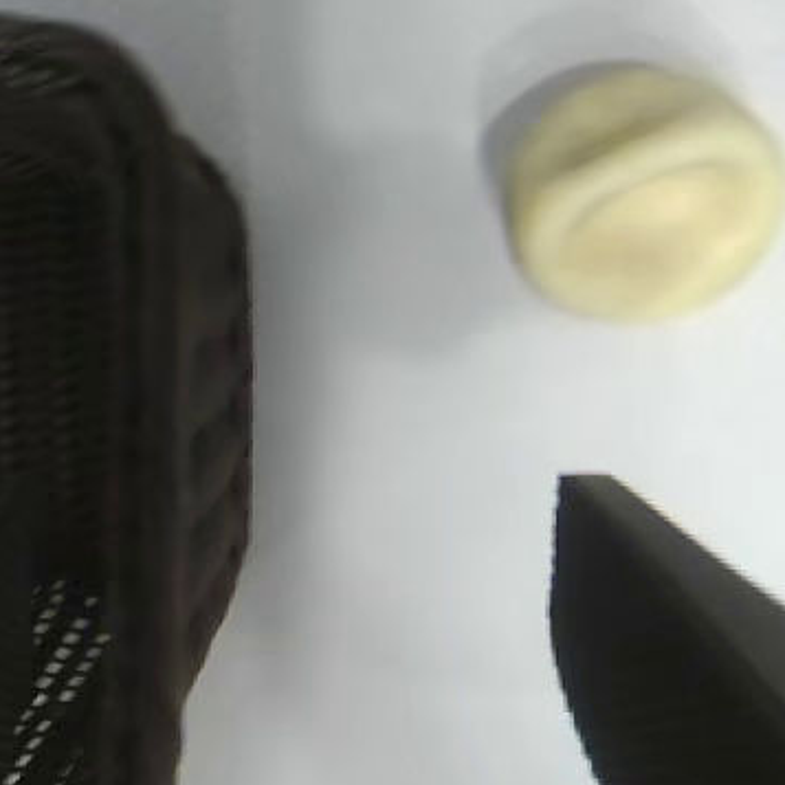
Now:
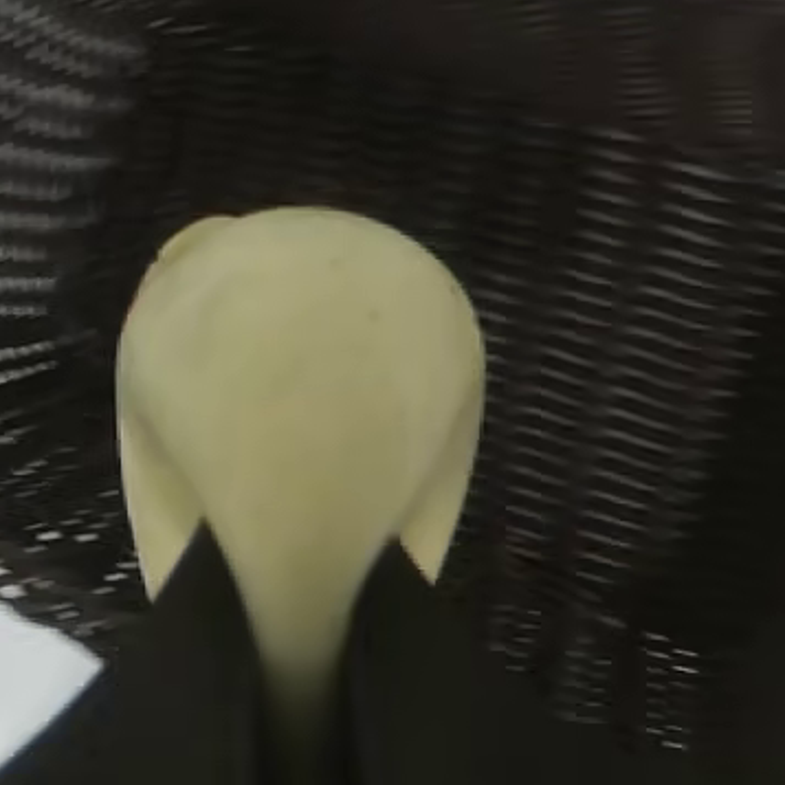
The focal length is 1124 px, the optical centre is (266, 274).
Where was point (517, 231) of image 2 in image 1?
[3, 288]
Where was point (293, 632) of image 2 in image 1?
moved
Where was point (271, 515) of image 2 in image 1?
moved
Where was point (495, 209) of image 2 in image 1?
out of view
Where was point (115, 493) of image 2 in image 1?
out of view
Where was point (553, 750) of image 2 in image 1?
on the gripper
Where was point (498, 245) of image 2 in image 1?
out of view
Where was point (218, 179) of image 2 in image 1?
out of view
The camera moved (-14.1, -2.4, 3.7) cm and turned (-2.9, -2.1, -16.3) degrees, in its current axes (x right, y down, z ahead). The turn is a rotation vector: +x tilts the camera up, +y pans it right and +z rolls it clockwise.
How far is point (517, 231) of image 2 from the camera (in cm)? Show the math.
Match in image 1: (3, 288)
Lens distortion: small
Without the rotation = (3, 288) rotated by (2.9, 2.1, 16.3) degrees = (60, 164)
Disparity in x = 60 - 517 = -457 px
Pixels from centre = 60 - 266 = -206 px
Depth = (focal length * move right - pixels from centre * move ahead) / disparity = (1124 * (-14.1) - (-206) * 3.7) / (-457) = (-15848.4 - (-762.2)) / (-457) = -15086.2 / (-457) = 33.0 cm
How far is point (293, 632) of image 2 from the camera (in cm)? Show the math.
Match in image 1: it moved, so can't triangulate
Depth: about 9.2 cm
